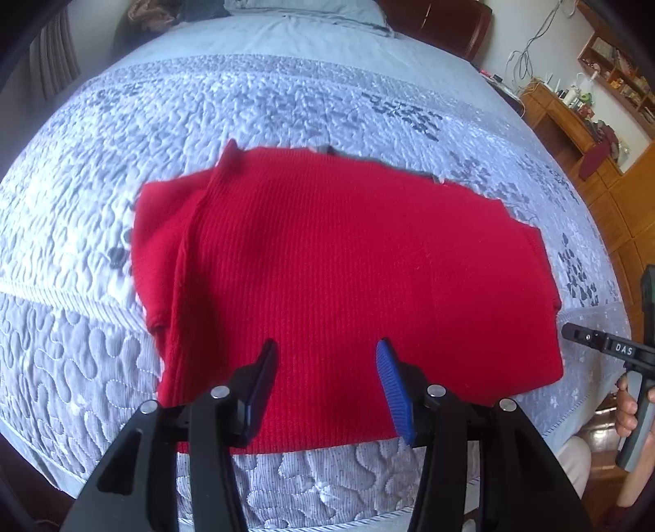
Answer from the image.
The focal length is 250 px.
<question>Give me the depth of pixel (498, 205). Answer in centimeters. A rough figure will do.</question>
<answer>30</answer>
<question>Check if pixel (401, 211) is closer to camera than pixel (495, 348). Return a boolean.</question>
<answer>false</answer>
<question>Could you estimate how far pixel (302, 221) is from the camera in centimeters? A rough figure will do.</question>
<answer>20</answer>
